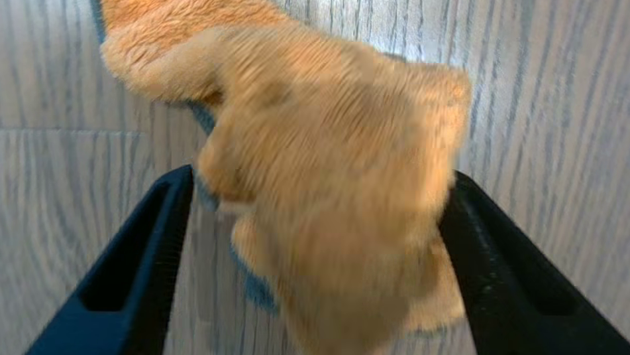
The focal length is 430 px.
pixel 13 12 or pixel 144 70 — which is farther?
pixel 13 12

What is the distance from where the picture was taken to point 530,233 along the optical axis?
0.204 meters

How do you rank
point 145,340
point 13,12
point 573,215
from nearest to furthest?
point 145,340, point 13,12, point 573,215

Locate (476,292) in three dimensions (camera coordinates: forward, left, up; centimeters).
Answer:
(9.1, -3.4, -2.4)

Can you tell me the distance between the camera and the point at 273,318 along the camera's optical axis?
0.212 m

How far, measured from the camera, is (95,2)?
17.5 cm

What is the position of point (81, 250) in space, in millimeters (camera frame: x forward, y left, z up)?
(203, 117, -36)

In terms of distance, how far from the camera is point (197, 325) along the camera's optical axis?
21.3 cm

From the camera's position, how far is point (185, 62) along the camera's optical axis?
13.9 centimetres

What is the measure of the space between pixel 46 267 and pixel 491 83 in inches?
9.02

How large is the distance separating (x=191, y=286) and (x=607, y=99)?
0.205 metres

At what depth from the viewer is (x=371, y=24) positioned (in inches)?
7.13

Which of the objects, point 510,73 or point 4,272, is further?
point 4,272

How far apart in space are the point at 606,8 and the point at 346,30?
4.04 inches

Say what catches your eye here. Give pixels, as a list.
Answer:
- cloth [317, 156]

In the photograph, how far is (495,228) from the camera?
0.312 feet

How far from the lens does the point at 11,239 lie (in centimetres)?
20.2

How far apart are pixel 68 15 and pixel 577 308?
203mm
